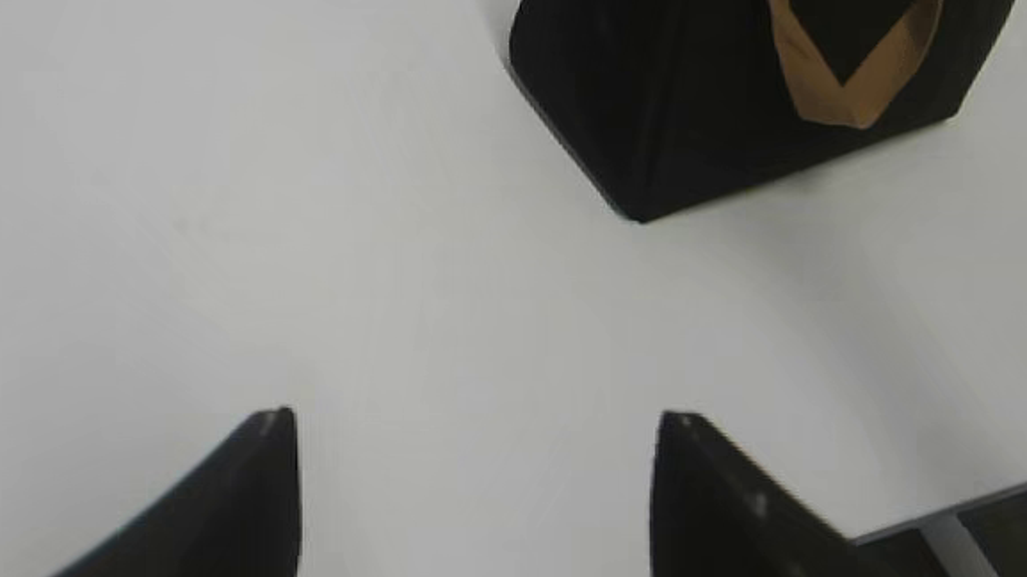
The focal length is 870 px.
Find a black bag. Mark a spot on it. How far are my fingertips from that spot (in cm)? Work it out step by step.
Where the fingertips would meet: at (473, 472), depth ≈ 12.0 cm
Black bag: at (648, 56), depth ≈ 41.9 cm
Ahead = object depth − fingertip depth = 41.9 − 12.0 = 29.9 cm
Right of the fingertips ≈ 8.9 cm
Down from the fingertips ≈ -12.0 cm
Straight-line distance = √(ahead² + right² + down²) = √(29.9² + 8.9² + (-12.0)²) = 33.4 cm
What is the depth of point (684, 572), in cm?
10.4
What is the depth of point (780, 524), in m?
0.088
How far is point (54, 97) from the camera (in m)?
0.493
